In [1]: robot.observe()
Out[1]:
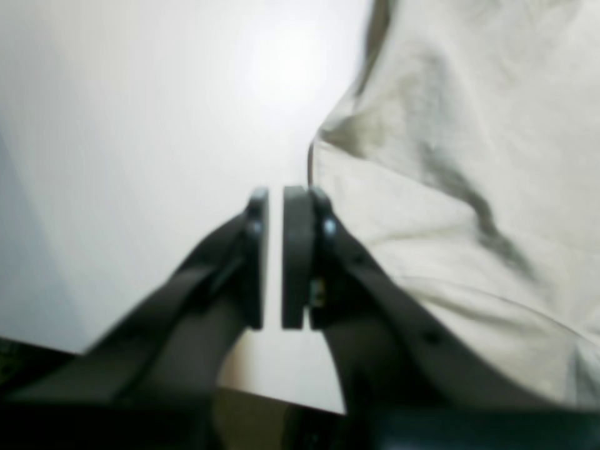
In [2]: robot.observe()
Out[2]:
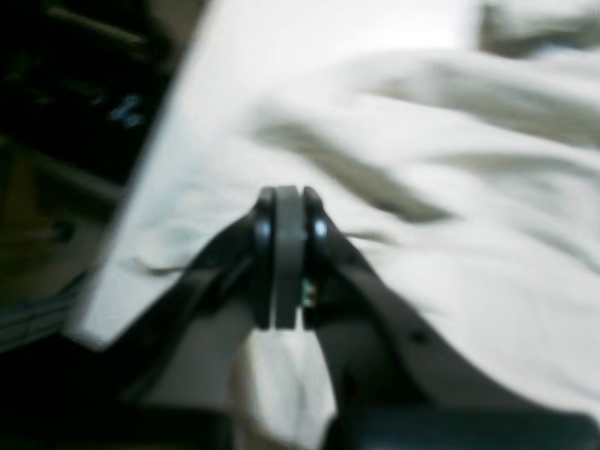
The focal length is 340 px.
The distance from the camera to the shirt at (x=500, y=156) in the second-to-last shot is 22.1 centimeters.
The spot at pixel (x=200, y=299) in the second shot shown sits 7.2 centimeters from the camera.
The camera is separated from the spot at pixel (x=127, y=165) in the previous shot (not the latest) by 19.0 centimeters.
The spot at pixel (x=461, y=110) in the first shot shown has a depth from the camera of 21.8 centimeters.
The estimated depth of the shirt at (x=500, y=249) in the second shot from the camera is 23.2 centimeters.
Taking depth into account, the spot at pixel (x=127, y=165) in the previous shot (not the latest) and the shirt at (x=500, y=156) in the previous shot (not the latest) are 22.7 centimeters apart.
